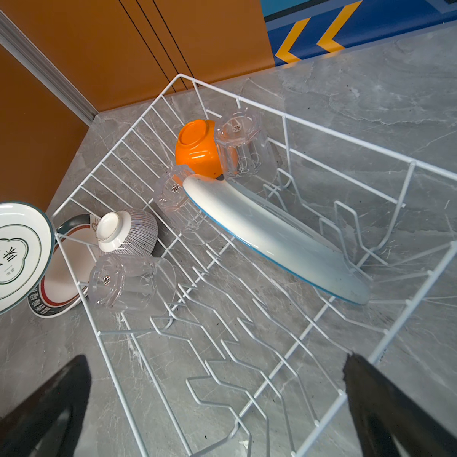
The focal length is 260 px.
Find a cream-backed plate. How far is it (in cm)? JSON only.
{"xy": [243, 213], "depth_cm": 18.6}
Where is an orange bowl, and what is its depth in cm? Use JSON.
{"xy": [195, 151], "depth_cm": 41.2}
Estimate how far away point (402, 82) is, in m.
0.390
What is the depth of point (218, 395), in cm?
31.4
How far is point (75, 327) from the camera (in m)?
0.463
